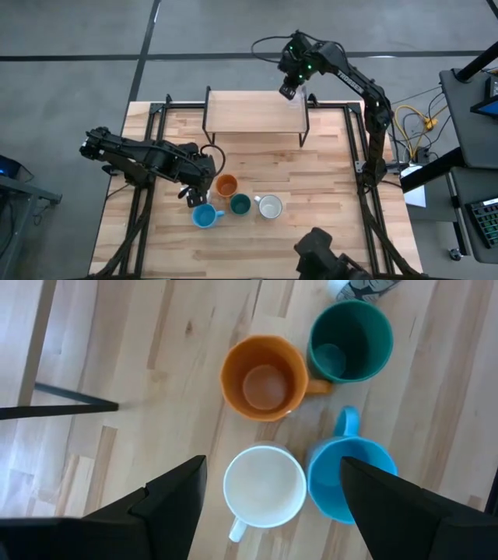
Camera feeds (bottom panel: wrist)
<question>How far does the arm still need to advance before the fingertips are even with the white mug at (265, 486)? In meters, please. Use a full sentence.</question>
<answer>Ignoring sideways offset, the white mug at (265, 486) is ahead of the fingertips along the gripper's axis by 0.179 meters.</answer>
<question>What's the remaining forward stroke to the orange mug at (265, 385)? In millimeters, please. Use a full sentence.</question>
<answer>In the gripper's forward direction, the gap from the tips to the orange mug at (265, 385) measures 241 millimeters.</answer>
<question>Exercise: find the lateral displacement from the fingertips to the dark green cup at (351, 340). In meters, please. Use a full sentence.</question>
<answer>For the fingers to line up with the dark green cup at (351, 340), the hand should shift 0.110 meters right.</answer>
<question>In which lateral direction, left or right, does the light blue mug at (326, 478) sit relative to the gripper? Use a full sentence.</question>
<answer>For alignment with the light blue mug at (326, 478), the direction of travel is right.</answer>
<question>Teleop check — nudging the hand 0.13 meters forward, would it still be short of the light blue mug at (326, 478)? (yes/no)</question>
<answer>yes</answer>
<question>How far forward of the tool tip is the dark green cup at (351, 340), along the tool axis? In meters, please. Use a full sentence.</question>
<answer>Projected onto the approach axis, the distance from the fingertips to the dark green cup at (351, 340) comes to 0.222 meters.</answer>
